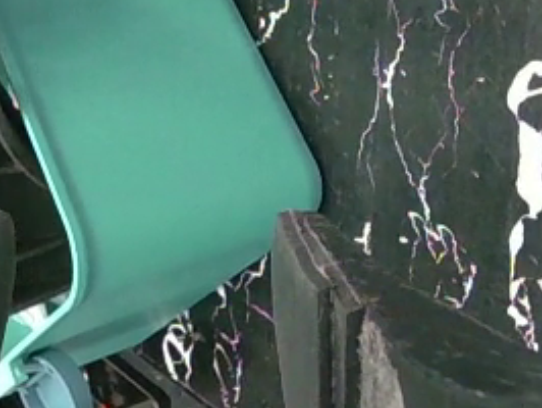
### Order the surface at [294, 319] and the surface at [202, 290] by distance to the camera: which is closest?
the surface at [294, 319]

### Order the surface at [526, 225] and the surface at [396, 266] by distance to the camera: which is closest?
the surface at [526, 225]

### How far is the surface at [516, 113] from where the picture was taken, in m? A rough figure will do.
approx. 0.27 metres

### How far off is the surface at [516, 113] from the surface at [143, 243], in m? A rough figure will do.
approx. 0.13 metres

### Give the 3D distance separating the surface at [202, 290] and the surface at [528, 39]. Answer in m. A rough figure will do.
approx. 0.17 metres

